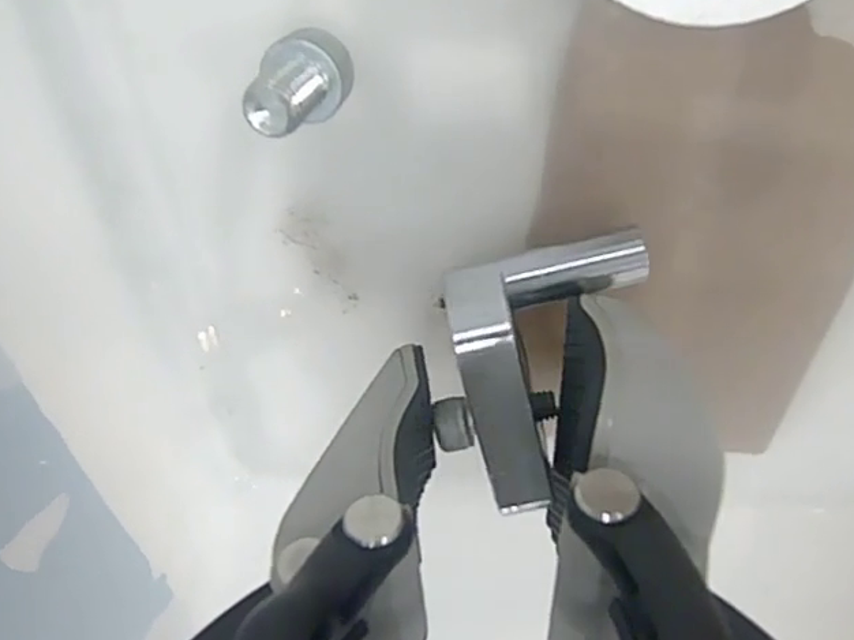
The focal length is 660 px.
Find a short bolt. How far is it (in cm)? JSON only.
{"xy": [298, 79], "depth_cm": 9.2}
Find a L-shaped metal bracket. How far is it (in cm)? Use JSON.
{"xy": [494, 375], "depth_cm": 10.9}
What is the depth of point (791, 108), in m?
0.104
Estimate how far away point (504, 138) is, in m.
0.107
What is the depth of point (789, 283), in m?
0.124
